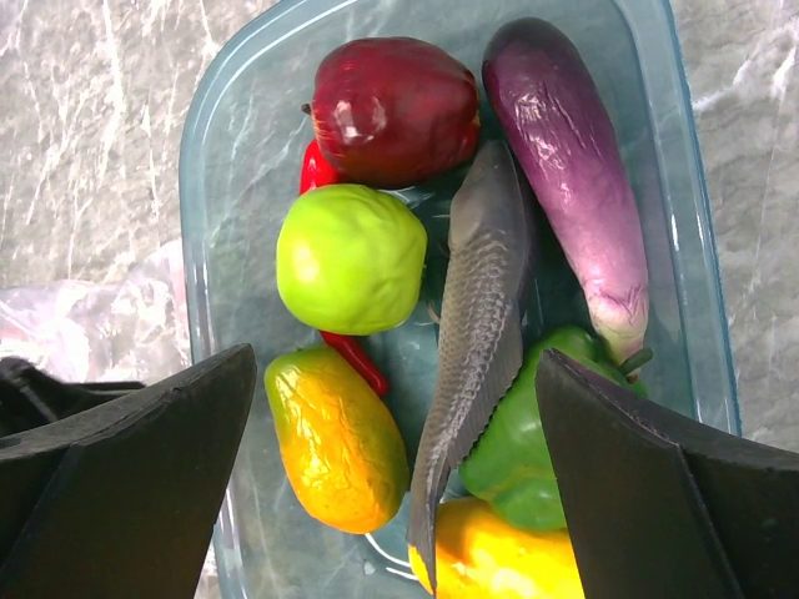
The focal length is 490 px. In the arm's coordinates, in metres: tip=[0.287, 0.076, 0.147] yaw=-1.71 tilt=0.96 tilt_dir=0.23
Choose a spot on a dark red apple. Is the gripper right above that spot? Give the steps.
Dark red apple: at (395, 105)
Where the gripper would land: (479, 337)
Error right in the image ≈ -0.037 m
Error up in the image ≈ 0.106 m
Image right, in the arm's axes = (cos(yaw), sin(yaw)) = (cos(-1.71), sin(-1.71)) = (-0.139, -0.990)
Image up, in the arm's axes = (-sin(yaw), cos(yaw)) = (0.990, -0.139)
Move = error right · image right + error up · image up = -0.037 · (-0.139, -0.990) + 0.106 · (0.990, -0.139) = (0.110, 0.022) m
Target = tip + move = (0.287, 0.076) + (0.110, 0.022) = (0.397, 0.098) m
Length of the move = √(0.110² + 0.022²) = 0.112 m
Lined up (within 0.02 m)? 0.112 ≥ 0.02, so no
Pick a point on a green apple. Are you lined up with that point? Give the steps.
Green apple: at (351, 242)
Where the gripper would land: (479, 337)
Error right in the image ≈ -0.052 m
Error up in the image ≈ 0.042 m
Image right, in the arm's axes = (cos(yaw), sin(yaw)) = (cos(-1.71), sin(-1.71)) = (-0.139, -0.990)
Image up, in the arm's axes = (-sin(yaw), cos(yaw)) = (0.990, -0.139)
Move = error right · image right + error up · image up = -0.052 · (-0.139, -0.990) + 0.042 · (0.990, -0.139) = (0.049, 0.046) m
Target = tip + move = (0.287, 0.076) + (0.049, 0.046) = (0.336, 0.122) m
Length of the move = √(0.049² + 0.046²) = 0.067 m
Lined up (within 0.02 m)? 0.067 ≥ 0.02, so no
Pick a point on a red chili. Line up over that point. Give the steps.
Red chili: at (347, 346)
Where the gripper would land: (479, 337)
Error right in the image ≈ -0.099 m
Error up in the image ≈ -0.013 m
Image right, in the arm's axes = (cos(yaw), sin(yaw)) = (cos(-1.71), sin(-1.71)) = (-0.139, -0.990)
Image up, in the arm's axes = (-sin(yaw), cos(yaw)) = (0.990, -0.139)
Move = error right · image right + error up · image up = -0.099 · (-0.139, -0.990) + (-0.013) · (0.990, -0.139) = (0.001, 0.100) m
Target = tip + move = (0.287, 0.076) + (0.001, 0.100) = (0.288, 0.176) m
Length of the move = √(0.001² + 0.100²) = 0.100 m
Lined up before moving (within 0.02 m)? 0.100 ≥ 0.02, so no
